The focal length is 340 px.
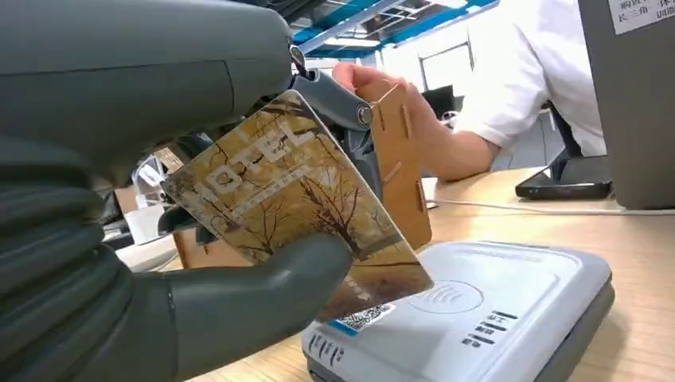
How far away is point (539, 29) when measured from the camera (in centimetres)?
46.9

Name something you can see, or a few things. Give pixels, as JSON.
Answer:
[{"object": "brown hotel card", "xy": [294, 207]}]

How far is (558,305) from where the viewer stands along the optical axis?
137 millimetres

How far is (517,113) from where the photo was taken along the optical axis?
494mm

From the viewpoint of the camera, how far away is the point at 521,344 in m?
0.120

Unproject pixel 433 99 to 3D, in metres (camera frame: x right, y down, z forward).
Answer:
(0.681, -0.765, 2.667)

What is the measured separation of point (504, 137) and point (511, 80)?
0.264 ft

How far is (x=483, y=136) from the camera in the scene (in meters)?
0.505

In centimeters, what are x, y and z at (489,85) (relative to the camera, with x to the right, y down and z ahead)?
(21.3, -16.5, 50.5)

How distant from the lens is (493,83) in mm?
503

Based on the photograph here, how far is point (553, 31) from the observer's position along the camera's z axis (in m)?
0.459

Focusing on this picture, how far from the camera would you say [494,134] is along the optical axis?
1.647ft
